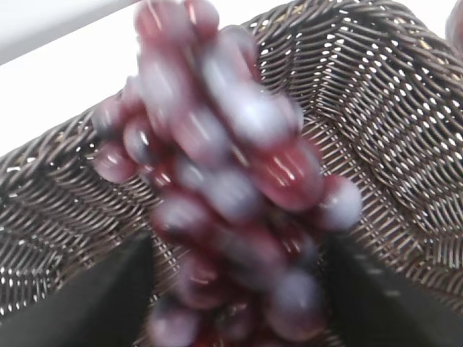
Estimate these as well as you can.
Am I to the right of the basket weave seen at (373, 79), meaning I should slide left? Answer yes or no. No.
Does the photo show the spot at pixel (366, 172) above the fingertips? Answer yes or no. Yes.
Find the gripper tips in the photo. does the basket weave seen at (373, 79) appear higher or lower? The basket weave seen at (373, 79) is higher in the photo.
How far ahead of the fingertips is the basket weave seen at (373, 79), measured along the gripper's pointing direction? Estimated 5.0 in.
